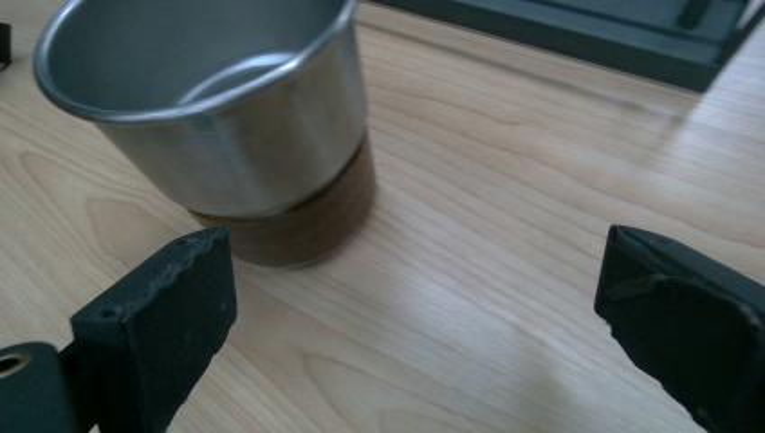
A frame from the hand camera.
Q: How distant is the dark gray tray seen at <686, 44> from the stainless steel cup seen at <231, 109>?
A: roughly 7.5 in
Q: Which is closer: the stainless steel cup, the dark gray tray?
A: The stainless steel cup, it seems.
